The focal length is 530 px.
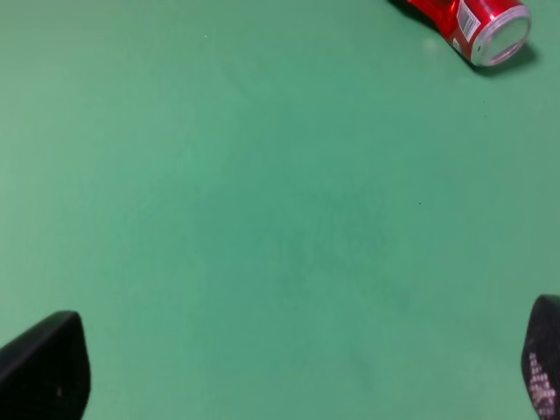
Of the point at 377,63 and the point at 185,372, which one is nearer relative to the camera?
the point at 185,372

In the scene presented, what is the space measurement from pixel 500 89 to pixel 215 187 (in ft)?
0.793

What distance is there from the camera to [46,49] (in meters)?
0.465

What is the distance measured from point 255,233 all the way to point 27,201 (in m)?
0.170

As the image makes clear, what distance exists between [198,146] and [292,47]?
0.127 metres

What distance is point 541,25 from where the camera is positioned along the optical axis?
1.510ft

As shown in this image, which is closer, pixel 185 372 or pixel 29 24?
pixel 185 372

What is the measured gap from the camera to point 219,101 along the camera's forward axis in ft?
1.420

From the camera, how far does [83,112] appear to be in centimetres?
43.0

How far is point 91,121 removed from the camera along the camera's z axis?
0.426 meters

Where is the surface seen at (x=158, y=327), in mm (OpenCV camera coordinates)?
(-81, 74, 344)

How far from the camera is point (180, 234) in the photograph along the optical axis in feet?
1.233

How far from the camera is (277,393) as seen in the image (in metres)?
0.322

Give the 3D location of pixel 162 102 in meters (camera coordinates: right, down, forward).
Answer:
(-0.099, -0.090, 0.434)

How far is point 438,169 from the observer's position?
1.300 feet

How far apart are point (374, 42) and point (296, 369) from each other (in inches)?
11.25

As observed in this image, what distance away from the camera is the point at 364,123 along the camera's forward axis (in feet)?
1.373

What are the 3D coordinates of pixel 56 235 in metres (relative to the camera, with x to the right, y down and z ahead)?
(-0.161, 0.016, 0.377)

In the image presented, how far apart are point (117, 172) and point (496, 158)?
0.932ft

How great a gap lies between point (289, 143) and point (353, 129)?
0.172 ft
